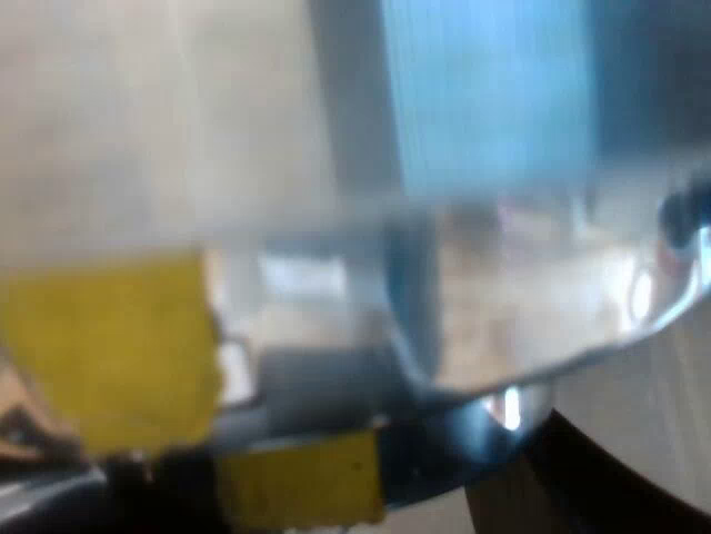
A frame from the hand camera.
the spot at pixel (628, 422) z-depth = 0.356 m
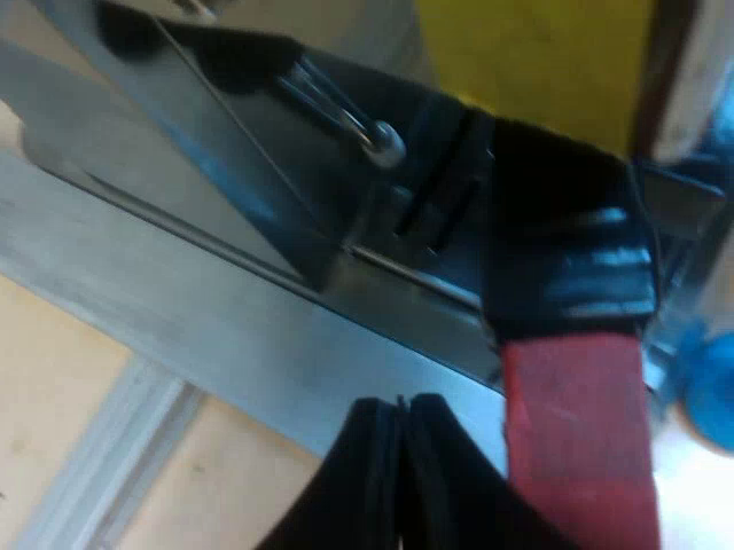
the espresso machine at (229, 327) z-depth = 0.278 m
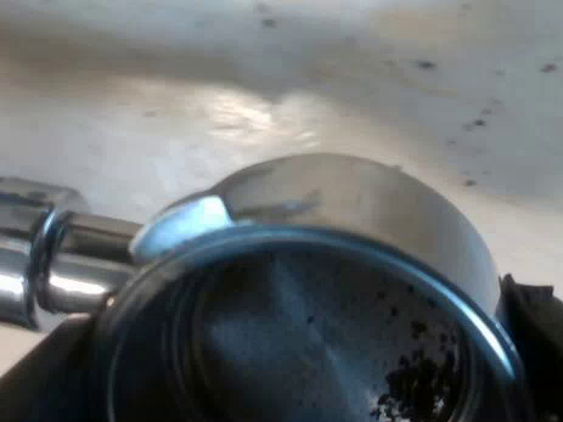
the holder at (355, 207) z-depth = 0.101 m
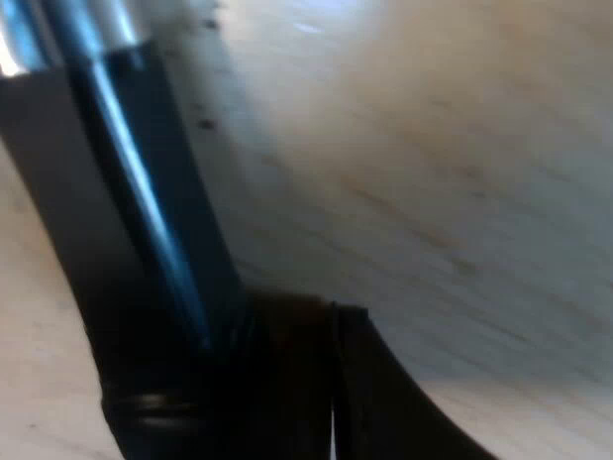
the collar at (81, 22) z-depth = 0.077 m
